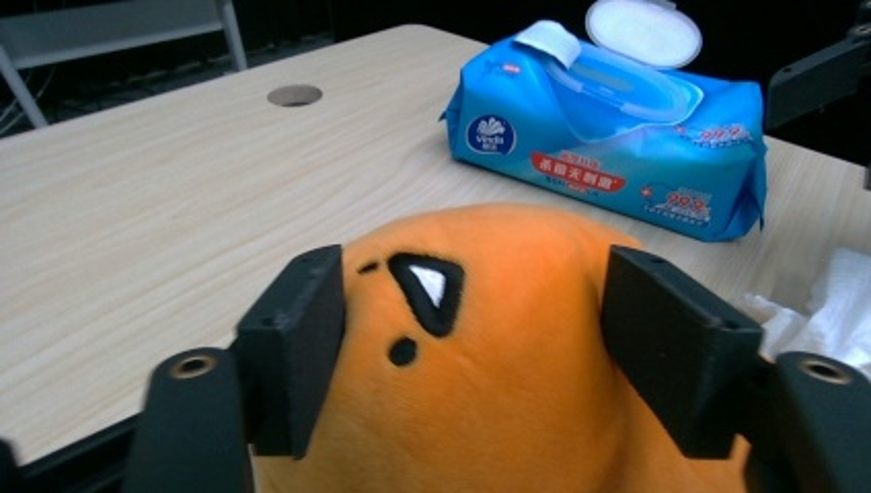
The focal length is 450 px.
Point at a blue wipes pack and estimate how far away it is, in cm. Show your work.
Pixel: (619, 134)
Endpoints: (458, 80), (765, 172)
Span in pixels = √((765 - 458)² + (172 - 80)²) = 320 px
Real span ≈ 19.3 cm
Distance = focal length · real span / span in pixels = 450 · 19.3 / 320 = 27.1 cm
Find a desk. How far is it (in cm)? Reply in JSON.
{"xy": [155, 206], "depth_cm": 28.5}
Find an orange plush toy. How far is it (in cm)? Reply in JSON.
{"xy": [514, 339], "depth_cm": 8.4}
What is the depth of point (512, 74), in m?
0.292
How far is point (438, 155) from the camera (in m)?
0.343
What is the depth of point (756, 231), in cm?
29.0
